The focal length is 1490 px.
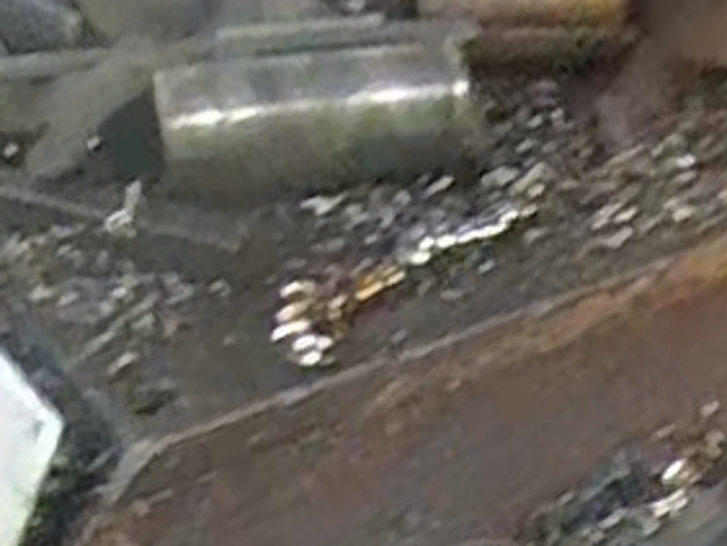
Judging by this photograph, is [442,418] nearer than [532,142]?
Yes

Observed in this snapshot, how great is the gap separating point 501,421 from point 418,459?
3.3 centimetres

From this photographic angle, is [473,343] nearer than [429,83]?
Yes

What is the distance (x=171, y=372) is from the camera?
1.439ft

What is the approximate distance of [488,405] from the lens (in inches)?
18.94

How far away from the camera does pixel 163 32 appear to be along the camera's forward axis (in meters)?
0.541

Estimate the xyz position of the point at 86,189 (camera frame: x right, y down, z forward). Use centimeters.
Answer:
(-9.3, -2.8, 50.0)

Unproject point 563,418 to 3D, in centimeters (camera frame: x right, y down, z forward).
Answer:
(6.8, 4.9, 50.3)

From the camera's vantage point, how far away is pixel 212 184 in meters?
0.498

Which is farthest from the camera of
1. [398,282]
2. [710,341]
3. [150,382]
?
[710,341]

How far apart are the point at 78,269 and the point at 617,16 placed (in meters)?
0.272

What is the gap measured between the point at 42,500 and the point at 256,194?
0.456ft

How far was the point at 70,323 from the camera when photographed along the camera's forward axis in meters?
0.463

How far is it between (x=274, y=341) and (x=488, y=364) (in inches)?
2.88

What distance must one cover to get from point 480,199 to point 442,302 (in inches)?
2.53

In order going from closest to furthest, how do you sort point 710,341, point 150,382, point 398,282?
1. point 150,382
2. point 398,282
3. point 710,341

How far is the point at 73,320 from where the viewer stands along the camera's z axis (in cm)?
46.4

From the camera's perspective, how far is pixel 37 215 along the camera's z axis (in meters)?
0.499

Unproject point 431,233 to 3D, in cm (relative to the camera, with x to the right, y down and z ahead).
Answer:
(2.3, -1.3, 50.1)

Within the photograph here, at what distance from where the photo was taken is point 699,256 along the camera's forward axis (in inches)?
20.22

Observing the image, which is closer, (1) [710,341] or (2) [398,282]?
(2) [398,282]

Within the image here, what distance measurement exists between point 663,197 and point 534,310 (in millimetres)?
75

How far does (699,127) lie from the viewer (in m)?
0.549
